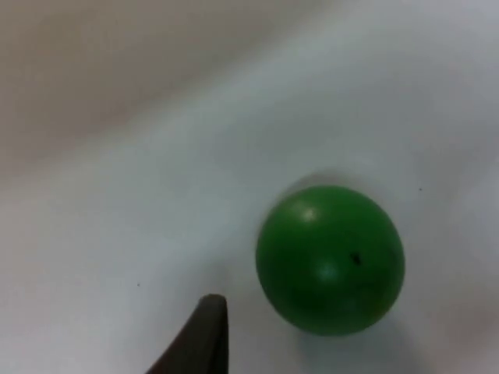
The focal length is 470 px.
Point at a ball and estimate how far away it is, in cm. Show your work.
Location: (331, 259)
Opposite edges: (329, 185), (329, 336)
Span in pixels = 336 - 185 = 151 px
Real span ≈ 4.3 cm
Depth = focal length * real span / span in pixels = 470 * 4.3 / 151 = 13.4 cm
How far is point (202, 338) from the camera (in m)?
0.091
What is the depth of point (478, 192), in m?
0.175
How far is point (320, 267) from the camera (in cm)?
12.3
